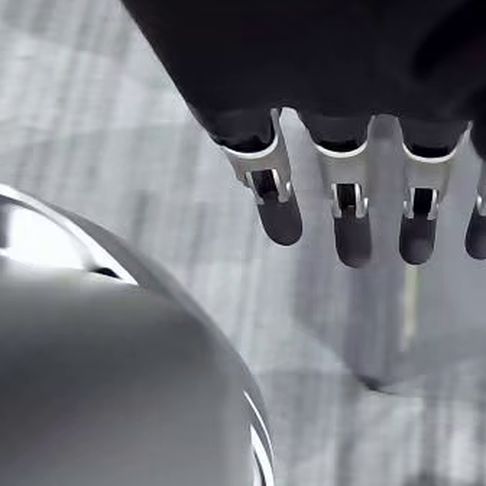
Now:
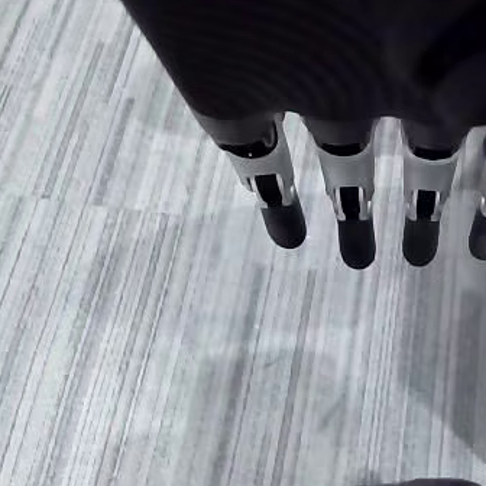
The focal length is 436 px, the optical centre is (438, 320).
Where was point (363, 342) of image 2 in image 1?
[258, 278]
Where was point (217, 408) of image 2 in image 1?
hidden
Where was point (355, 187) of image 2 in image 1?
on the gripper
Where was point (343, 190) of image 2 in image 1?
on the gripper
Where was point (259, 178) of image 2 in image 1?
on the gripper
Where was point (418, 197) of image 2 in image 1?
on the gripper
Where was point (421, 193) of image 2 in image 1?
on the gripper
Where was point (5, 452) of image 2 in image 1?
out of view
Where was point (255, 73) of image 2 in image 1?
on the gripper
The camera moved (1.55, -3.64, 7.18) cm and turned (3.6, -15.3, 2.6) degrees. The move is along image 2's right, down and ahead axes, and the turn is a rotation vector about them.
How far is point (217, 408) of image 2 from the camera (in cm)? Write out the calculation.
Same point in image 1: hidden, so can't triangulate
Depth ≈ 51.1 cm
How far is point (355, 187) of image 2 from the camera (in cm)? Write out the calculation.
Same point in image 1: it moves with the camera, so can't triangulate
Depth ≈ 14.1 cm
